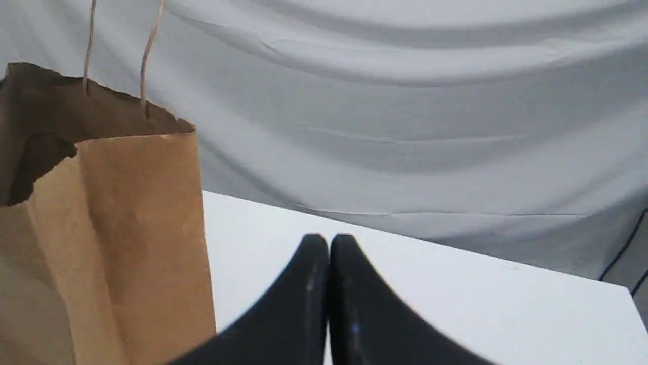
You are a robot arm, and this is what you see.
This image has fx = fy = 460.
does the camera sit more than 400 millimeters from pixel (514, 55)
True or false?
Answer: true
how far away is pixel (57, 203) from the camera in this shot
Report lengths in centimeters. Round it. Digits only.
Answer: 25
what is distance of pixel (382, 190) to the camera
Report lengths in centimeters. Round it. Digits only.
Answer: 129
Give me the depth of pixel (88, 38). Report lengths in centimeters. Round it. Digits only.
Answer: 110
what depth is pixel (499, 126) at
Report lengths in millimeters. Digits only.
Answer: 1118
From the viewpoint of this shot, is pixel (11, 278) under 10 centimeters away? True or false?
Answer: false
